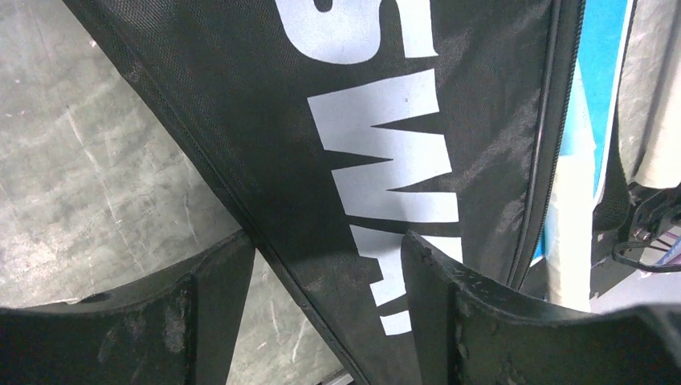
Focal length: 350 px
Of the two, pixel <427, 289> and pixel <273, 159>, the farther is pixel <273, 159>.
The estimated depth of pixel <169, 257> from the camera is six inches.
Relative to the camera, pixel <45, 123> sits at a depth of four inches.
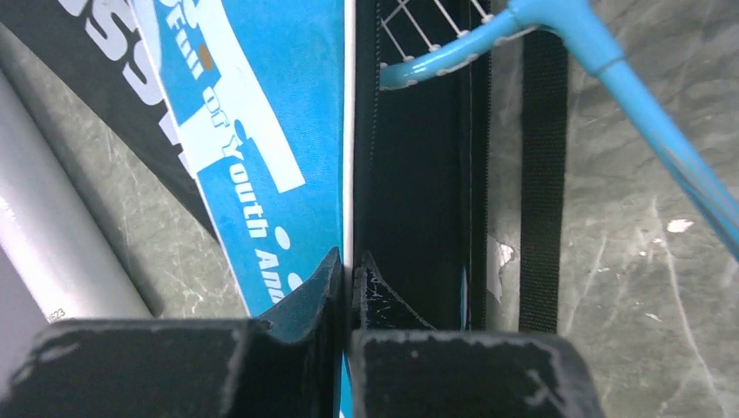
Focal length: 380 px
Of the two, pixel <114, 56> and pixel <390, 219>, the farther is pixel <114, 56>.
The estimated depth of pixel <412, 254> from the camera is seven inches.
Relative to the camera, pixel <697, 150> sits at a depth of six inches.
